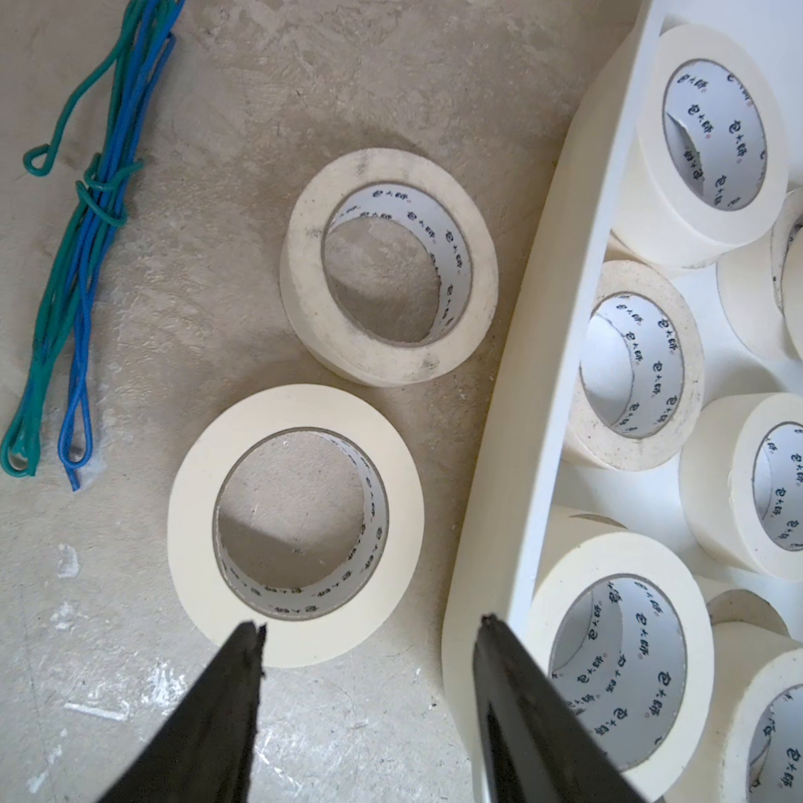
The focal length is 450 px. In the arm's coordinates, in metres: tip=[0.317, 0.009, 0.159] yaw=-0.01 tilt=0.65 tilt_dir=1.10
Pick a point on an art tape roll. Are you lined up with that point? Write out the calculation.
Art tape roll: pixel (322, 617)
Spot straight below the gripper: (286, 529)
Gap right in the picture ~ 0.011 m
Gap up in the picture ~ -0.032 m
Picture right, in the arm's axes = (cos(yaw), sin(yaw)) = (cos(-0.01), sin(-0.01)) = (1.000, -0.010)
Picture up, in the arm's axes = (-sin(yaw), cos(yaw)) = (0.010, 1.000)
Move = gap right * picture right + gap up * picture up = 0.011 * (1.000, -0.010) + (-0.032) * (0.010, 1.000) = (0.011, -0.032) m
New position = tip + move = (0.317, 0.009) + (0.011, -0.032) = (0.328, -0.023) m
Distance to move = sqrt(0.011**2 + (-0.032)**2) = 0.034 m
Lined up (within 0.02 m)? 0.034 >= 0.02, so no
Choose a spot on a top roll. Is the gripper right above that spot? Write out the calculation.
Top roll: pixel (700, 104)
Spot straight below the gripper: (286, 529)
Gap right in the picture ~ 0.238 m
Gap up in the picture ~ 0.232 m
Picture right, in the arm's axes = (cos(yaw), sin(yaw)) = (cos(-0.01), sin(-0.01)) = (1.000, -0.010)
Picture up, in the arm's axes = (-sin(yaw), cos(yaw)) = (0.010, 1.000)
Move = gap right * picture right + gap up * picture up = 0.238 * (1.000, -0.010) + 0.232 * (0.010, 1.000) = (0.240, 0.230) m
New position = tip + move = (0.317, 0.009) + (0.240, 0.230) = (0.557, 0.239) m
Distance to move = sqrt(0.240**2 + 0.230**2) = 0.332 m
Lined up (within 0.02 m)? 0.332 >= 0.02, so no
